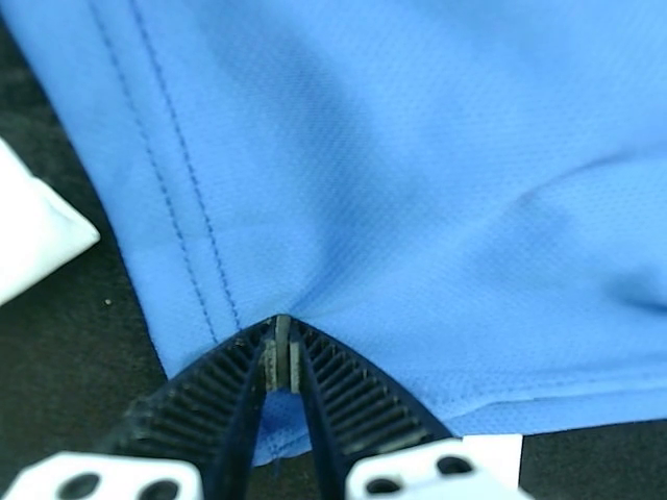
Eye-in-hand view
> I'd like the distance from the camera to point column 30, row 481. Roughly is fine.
Approximately 7 cm.
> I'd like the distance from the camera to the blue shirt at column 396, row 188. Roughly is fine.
Approximately 11 cm.
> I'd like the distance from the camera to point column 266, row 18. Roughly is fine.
Approximately 11 cm.
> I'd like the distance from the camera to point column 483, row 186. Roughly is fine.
Approximately 12 cm.
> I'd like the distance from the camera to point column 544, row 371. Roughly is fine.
Approximately 14 cm.
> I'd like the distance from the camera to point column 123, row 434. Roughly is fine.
Approximately 8 cm.
